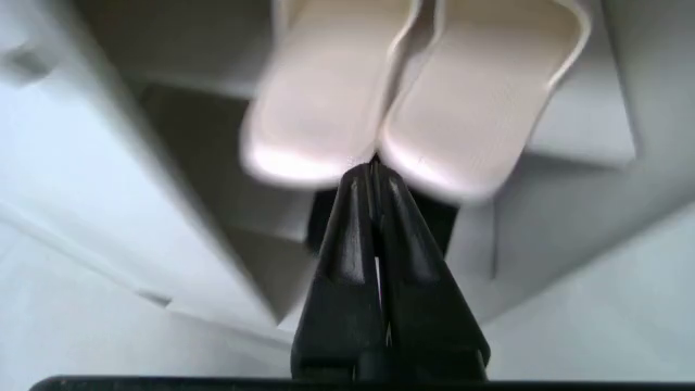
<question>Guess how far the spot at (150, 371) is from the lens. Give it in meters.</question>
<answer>Approximately 0.65 m</answer>
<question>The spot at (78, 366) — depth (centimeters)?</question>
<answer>Approximately 66 cm</answer>
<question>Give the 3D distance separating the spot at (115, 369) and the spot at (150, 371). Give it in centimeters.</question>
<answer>Approximately 7 cm</answer>
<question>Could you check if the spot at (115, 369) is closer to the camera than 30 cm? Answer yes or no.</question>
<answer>No</answer>
